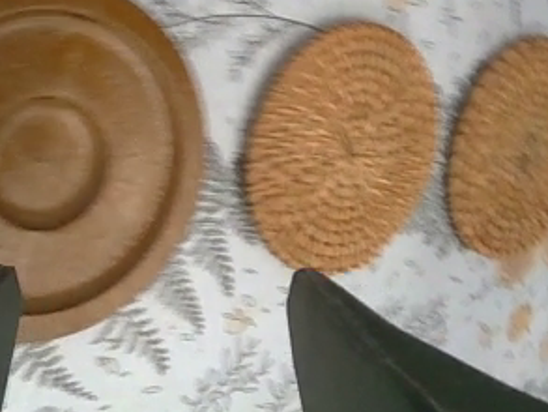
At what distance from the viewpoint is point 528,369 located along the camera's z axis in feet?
1.402

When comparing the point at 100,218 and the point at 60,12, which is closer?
the point at 60,12

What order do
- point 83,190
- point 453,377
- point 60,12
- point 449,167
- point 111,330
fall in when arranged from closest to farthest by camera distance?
point 453,377 → point 60,12 → point 83,190 → point 111,330 → point 449,167

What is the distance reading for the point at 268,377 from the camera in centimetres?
29.9

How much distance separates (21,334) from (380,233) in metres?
0.158

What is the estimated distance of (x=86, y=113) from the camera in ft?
0.699

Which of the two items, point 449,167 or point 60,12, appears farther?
point 449,167

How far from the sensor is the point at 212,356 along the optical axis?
0.907 ft

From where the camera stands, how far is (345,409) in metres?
0.111

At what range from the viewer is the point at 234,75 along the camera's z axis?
253 millimetres

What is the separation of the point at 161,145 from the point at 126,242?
0.108 ft

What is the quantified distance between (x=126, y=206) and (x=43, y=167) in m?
0.030

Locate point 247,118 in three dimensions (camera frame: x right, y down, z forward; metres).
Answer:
(-0.010, -0.031, 0.261)

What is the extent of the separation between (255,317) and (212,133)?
3.05 inches

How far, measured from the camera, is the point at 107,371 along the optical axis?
0.812 ft

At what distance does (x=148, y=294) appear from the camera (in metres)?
0.251

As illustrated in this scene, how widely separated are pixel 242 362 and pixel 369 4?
147mm

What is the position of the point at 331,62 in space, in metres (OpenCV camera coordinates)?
(0.020, -0.052, 0.271)

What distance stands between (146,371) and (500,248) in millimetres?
193

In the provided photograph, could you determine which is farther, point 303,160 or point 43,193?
point 303,160

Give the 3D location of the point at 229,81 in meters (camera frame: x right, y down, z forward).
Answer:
(-0.016, -0.043, 0.252)

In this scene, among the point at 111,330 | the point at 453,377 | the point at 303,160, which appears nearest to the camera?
the point at 453,377

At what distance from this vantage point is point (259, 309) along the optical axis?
286 mm
